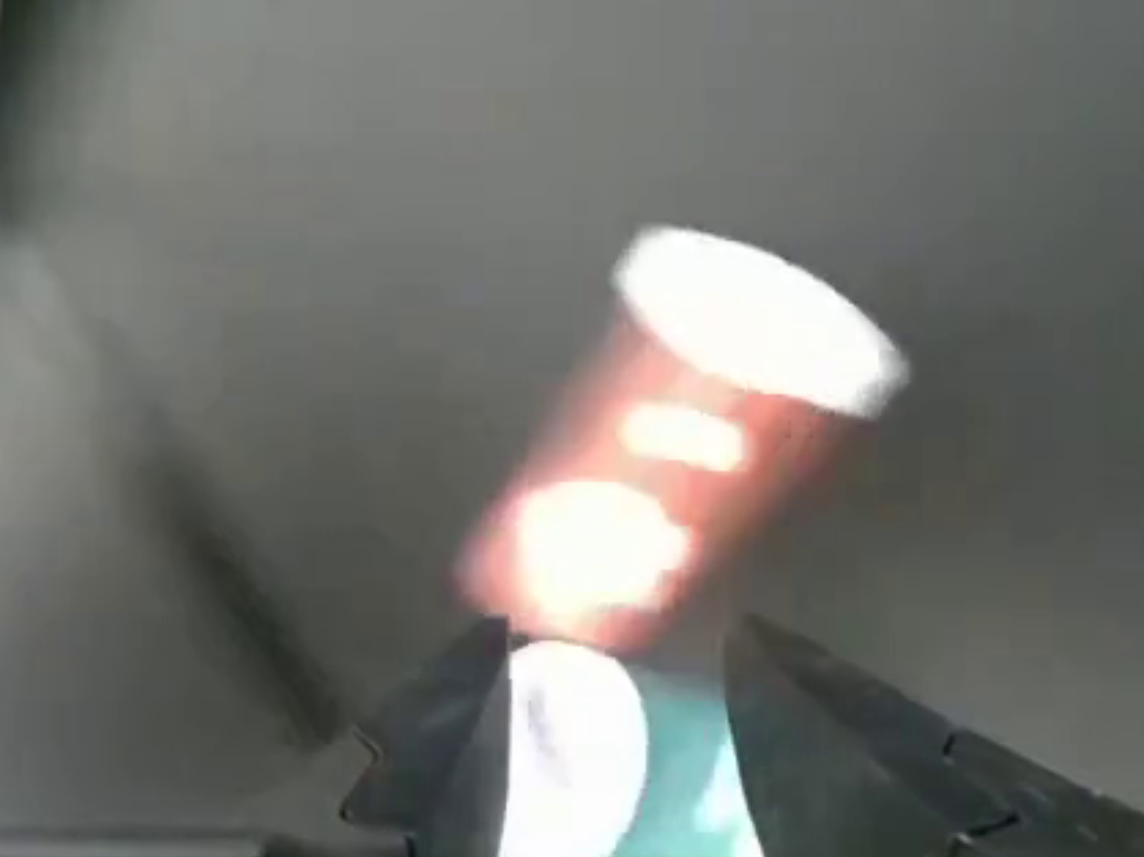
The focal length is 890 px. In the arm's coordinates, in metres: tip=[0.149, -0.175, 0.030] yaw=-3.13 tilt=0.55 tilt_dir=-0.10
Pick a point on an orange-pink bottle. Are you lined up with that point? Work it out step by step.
Orange-pink bottle: at (680, 450)
Spot straight below the gripper: (726, 549)
Error right in the picture: about -0.007 m
Error up in the picture: about 0.016 m
Picture right, in the arm's axes = (cos(yaw), sin(yaw)) = (cos(-3.13), sin(-3.13)) = (-1.000, -0.012)
Picture up, in the arm's axes = (-sin(yaw), cos(yaw)) = (0.012, -1.000)
Move = error right * picture right + error up * picture up = -0.007 * (-1.000, -0.012) + 0.016 * (0.012, -1.000) = (0.007, -0.016) m
New position = tip + move = (0.149, -0.175) + (0.007, -0.016) = (0.156, -0.191) m
Distance to move = sqrt(0.007^2 + (-0.016)^2) = 0.017 m
Lined up (within 0.02 m)? 0.017 < 0.02, so yes
